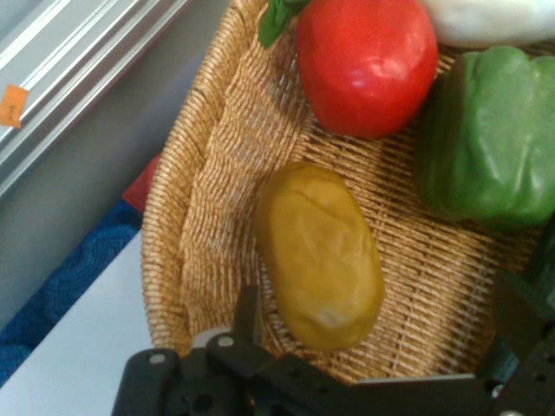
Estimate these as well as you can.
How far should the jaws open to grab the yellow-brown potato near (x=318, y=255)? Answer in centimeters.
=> 5.0 centimeters
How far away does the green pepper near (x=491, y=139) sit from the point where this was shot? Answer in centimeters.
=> 22.8 centimeters
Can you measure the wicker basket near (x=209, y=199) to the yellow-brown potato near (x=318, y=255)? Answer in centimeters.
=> 6.8 centimeters
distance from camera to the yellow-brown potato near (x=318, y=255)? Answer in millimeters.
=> 226 millimeters
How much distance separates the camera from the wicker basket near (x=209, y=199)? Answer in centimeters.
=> 26.3 centimeters
